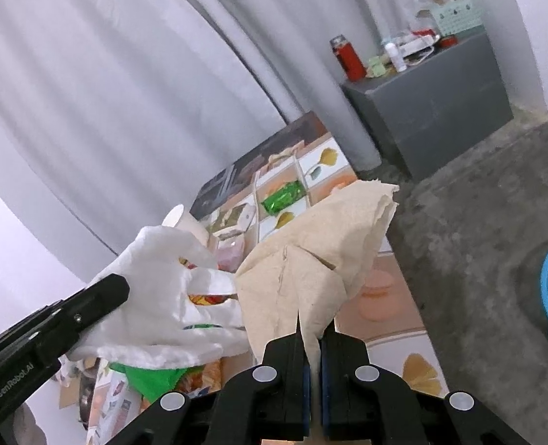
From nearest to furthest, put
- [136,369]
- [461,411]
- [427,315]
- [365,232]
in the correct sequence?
[461,411] < [365,232] < [136,369] < [427,315]

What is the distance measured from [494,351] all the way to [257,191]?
61.3 centimetres

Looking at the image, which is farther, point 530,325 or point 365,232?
point 530,325

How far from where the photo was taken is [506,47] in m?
0.75

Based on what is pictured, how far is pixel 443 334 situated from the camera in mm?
593

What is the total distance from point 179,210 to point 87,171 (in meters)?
1.01

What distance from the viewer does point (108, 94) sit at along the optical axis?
1063mm

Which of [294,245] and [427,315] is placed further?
[427,315]

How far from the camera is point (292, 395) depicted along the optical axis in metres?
0.07

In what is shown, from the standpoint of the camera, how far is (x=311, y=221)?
5.59 inches

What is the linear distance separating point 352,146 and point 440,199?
0.45 meters

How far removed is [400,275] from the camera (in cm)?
27.2

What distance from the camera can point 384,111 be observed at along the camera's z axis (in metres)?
0.87

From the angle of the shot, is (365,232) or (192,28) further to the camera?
(192,28)

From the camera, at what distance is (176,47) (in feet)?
3.26

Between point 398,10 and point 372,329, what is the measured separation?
1277 millimetres

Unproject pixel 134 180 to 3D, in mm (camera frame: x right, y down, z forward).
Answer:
(-647, -196, 1280)

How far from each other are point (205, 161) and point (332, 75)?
0.63 m

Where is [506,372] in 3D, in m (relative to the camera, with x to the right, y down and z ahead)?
(0.473, 0.311, 0.427)

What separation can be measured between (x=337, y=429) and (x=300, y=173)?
477mm

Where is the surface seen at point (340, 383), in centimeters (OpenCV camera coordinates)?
(1.8, 4.6, 7.5)

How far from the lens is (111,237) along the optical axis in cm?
142.7

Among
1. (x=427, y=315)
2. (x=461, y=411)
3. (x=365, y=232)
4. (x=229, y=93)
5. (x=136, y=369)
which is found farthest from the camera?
(x=229, y=93)
